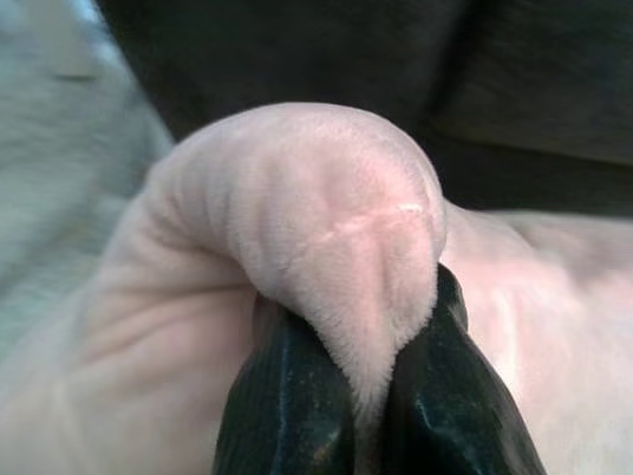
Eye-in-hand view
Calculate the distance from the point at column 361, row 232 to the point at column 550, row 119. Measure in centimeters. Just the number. 22.0
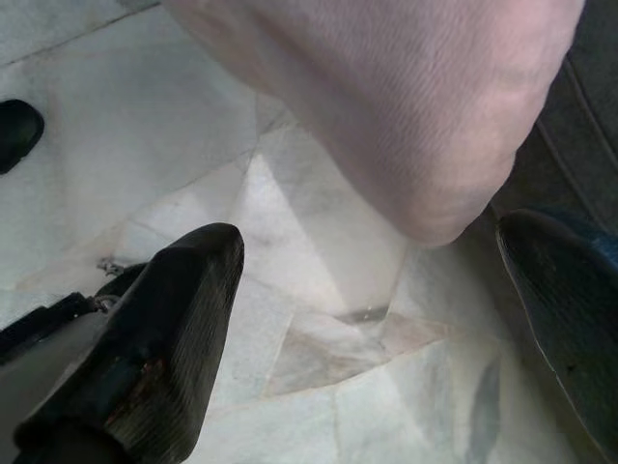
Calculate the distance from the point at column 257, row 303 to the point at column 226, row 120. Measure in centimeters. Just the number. 30.4
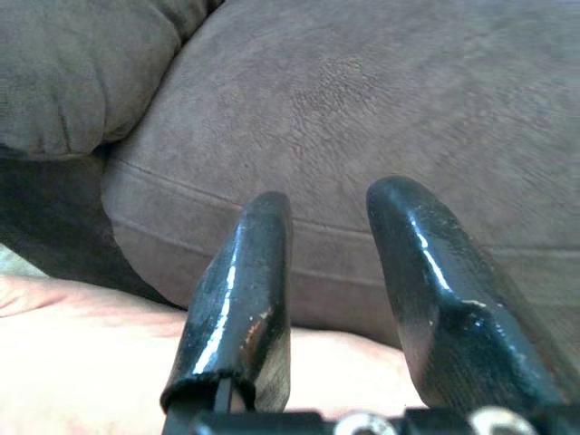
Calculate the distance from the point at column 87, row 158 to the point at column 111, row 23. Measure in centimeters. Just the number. 9.3
